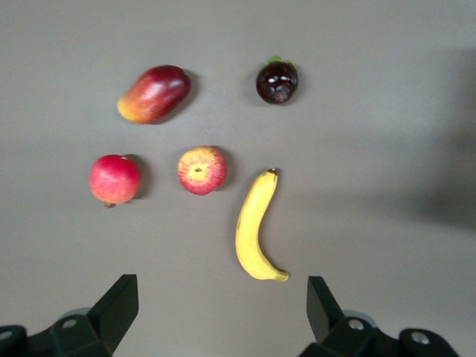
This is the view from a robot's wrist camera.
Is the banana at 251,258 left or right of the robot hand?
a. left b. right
b

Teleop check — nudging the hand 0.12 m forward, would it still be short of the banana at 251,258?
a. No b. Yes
b

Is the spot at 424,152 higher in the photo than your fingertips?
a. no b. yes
b

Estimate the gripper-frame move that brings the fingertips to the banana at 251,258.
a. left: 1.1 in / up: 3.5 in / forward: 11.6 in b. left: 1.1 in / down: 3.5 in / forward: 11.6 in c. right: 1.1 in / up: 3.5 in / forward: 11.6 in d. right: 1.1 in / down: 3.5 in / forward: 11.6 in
d

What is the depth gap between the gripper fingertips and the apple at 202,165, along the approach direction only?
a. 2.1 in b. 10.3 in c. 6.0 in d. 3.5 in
b

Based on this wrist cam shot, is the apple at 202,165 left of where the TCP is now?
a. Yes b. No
a

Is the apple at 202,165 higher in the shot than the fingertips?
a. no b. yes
b

